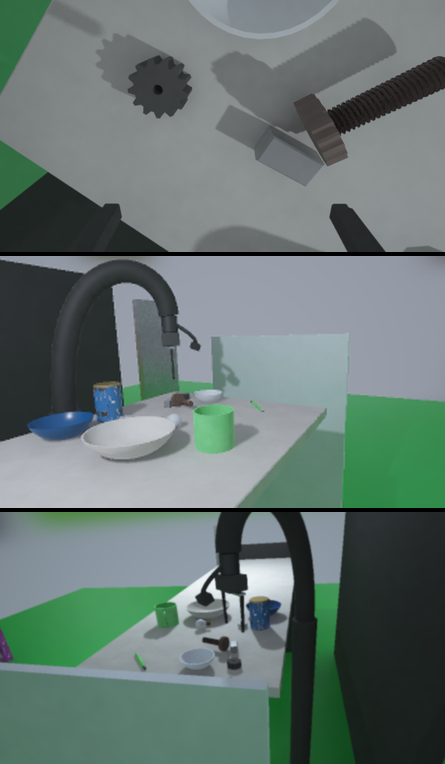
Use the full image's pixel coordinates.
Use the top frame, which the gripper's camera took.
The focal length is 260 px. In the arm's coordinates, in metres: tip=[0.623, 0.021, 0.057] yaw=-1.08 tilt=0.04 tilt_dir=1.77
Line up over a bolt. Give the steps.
Bolt: pixel (366, 107)
Spot straight below the gripper: (229, 127)
Gap right in the image ≈ 0.086 m
Gap up in the image ≈ 0.027 m
Image right, in the arm's axes = (cos(yaw), sin(yaw)) = (cos(-1.08), sin(-1.08)) = (0.471, -0.882)
Image up, in the arm's axes = (-sin(yaw), cos(yaw)) = (0.882, 0.471)
Move = gap right × image right + gap up × image up = 0.086 × (0.471, -0.882) + 0.027 × (0.882, 0.471) = (0.064, -0.063) m
Target = tip + move = (0.623, 0.021) + (0.064, -0.063) = (0.687, -0.042) m
Distance to move = √(0.064² + (-0.063)²) = 0.090 m
Already lined up (within 0.02 m)? 0.090 ≥ 0.02, so no
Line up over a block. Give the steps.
Block: pixel (287, 156)
Spot straight below the gripper: (229, 127)
Gap right in the image ≈ 0.042 m
Gap up in the image ≈ -0.012 m
Image right, in the arm's axes = (cos(yaw), sin(yaw)) = (cos(-1.08), sin(-1.08)) = (0.471, -0.882)
Image up, in the arm's axes = (-sin(yaw), cos(yaw)) = (0.882, 0.471)
Move = gap right × image right + gap up × image up = 0.042 × (0.471, -0.882) + (-0.012) × (0.882, 0.471) = (0.009, -0.043) m
Target = tip + move = (0.623, 0.021) + (0.009, -0.043) = (0.632, -0.022) m
Distance to move = √(0.009² + (-0.043)²) = 0.044 m
Already lined up (within 0.02 m)? 0.044 ≥ 0.02, so no
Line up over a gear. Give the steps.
Gear: pixel (163, 78)
Spot straight below the gripper: (229, 127)
Gap right in the image ≈ -0.044 m
Gap up in the image ≈ 0.041 m
Image right, in the arm's axes = (cos(yaw), sin(yaw)) = (cos(-1.08), sin(-1.08)) = (0.471, -0.882)
Image up, in the arm's axes = (-sin(yaw), cos(yaw)) = (0.882, 0.471)
Move = gap right × image right + gap up × image up = -0.044 × (0.471, -0.882) + 0.041 × (0.882, 0.471) = (0.015, 0.058) m
Target = tip + move = (0.623, 0.021) + (0.015, 0.058) = (0.638, 0.079) m
Distance to move = √(0.015² + 0.058²) = 0.060 m
Already lined up (within 0.02 m)? 0.060 ≥ 0.02, so no
